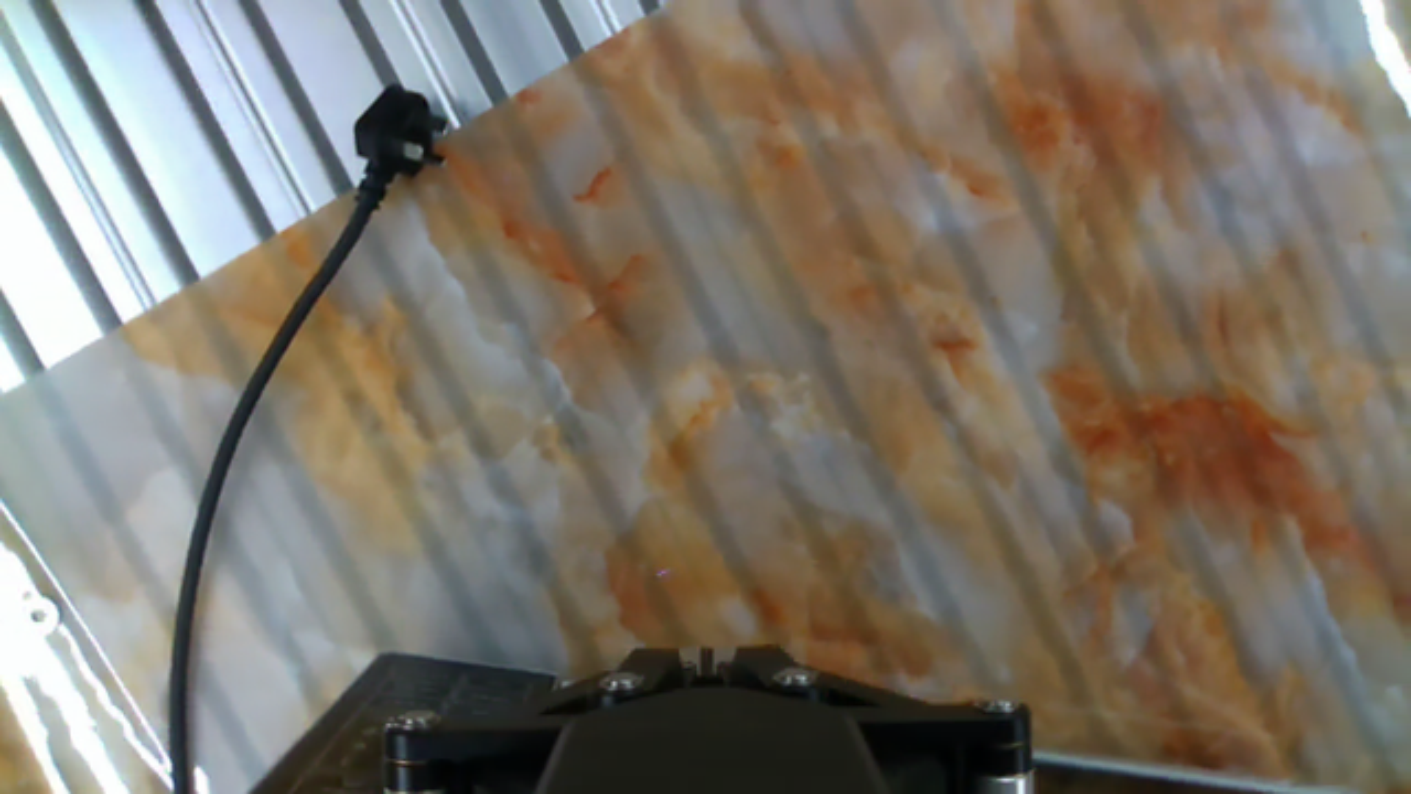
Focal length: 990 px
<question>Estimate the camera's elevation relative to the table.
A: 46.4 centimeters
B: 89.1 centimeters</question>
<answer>A: 46.4 centimeters</answer>
